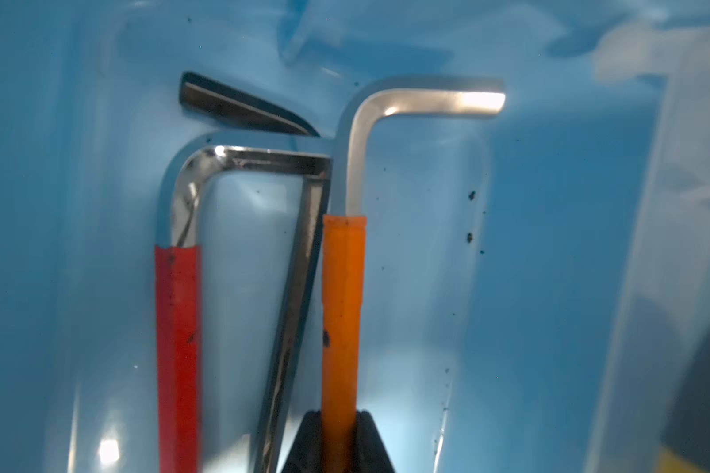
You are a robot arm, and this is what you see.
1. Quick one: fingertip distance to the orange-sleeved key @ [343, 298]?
1.7 in.
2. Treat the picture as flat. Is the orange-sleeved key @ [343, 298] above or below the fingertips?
Above.
